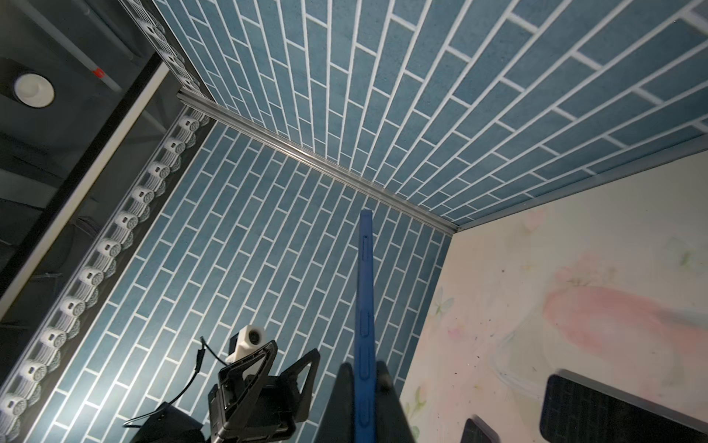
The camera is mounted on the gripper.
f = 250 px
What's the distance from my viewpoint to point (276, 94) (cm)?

58.2 cm

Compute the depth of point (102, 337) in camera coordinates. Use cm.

64.4 cm

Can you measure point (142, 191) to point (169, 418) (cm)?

66.5 cm

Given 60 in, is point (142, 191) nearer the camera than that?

yes

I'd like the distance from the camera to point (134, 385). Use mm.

639 mm

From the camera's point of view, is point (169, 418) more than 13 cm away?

yes

